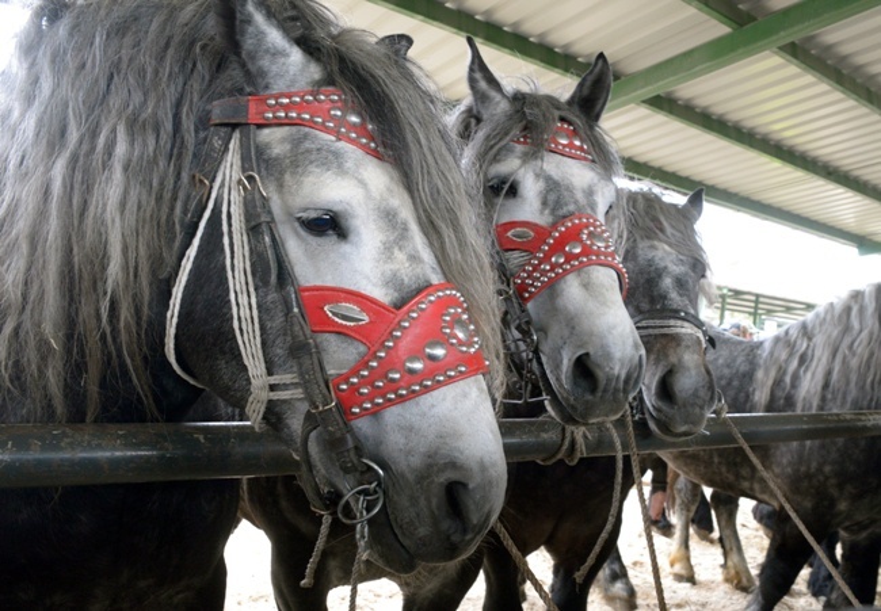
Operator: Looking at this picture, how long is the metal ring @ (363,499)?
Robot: about 0.08 metres
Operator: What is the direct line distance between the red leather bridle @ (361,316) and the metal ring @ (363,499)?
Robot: about 0.23 metres
